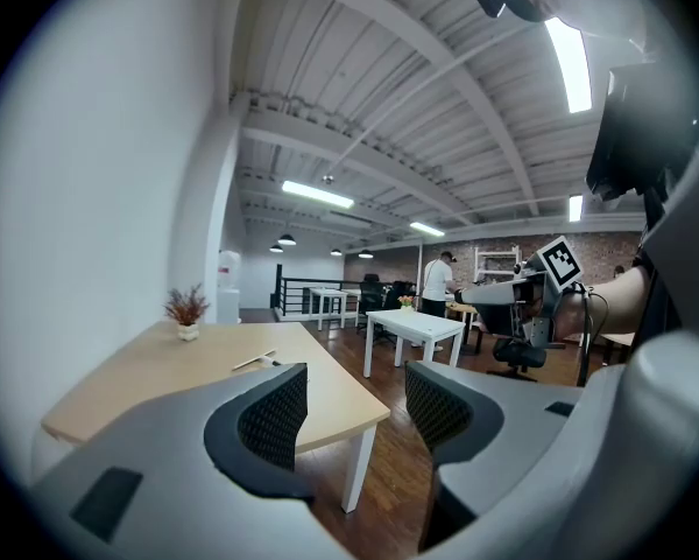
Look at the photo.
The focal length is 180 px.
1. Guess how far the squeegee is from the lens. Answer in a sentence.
From the viewpoint of this photo, the squeegee is 2.2 ft away.
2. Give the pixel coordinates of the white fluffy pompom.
I can't find the white fluffy pompom in this picture.
